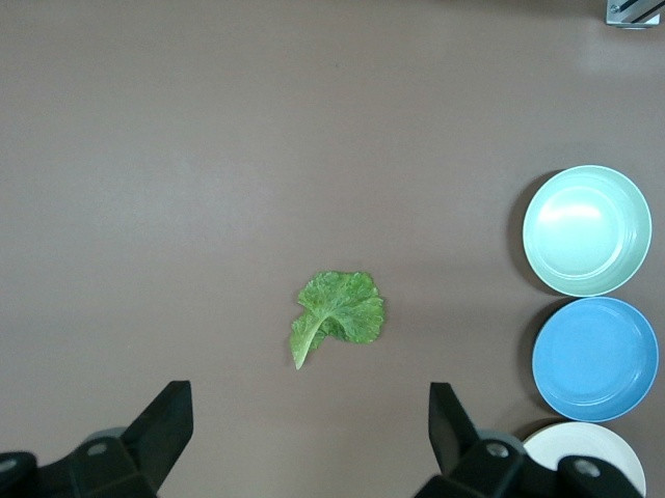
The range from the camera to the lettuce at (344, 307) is 610 millimeters.
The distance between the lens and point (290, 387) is 630 millimeters.
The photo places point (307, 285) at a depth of 619 millimeters.
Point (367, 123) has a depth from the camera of 608 millimeters.
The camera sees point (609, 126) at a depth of 618 millimeters.
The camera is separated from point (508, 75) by 609 millimeters.
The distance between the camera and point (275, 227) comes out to 614 millimeters.
